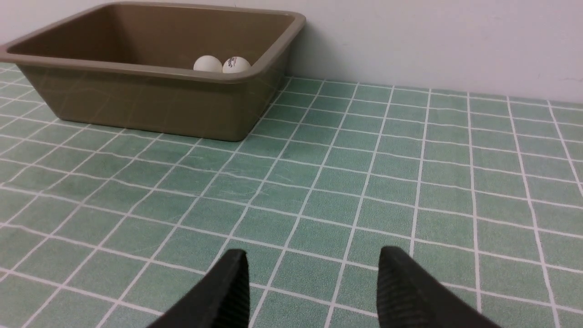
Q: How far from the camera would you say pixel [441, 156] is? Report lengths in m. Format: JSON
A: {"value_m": 0.440}
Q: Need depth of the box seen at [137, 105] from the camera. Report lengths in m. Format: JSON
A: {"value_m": 0.454}
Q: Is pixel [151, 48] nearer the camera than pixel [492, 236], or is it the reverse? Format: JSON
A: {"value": "pixel [492, 236]"}
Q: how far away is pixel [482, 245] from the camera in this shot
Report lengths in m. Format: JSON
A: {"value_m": 0.335}
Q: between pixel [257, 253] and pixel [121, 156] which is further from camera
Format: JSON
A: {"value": "pixel [121, 156]"}
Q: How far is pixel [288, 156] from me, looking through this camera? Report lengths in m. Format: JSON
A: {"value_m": 0.442}
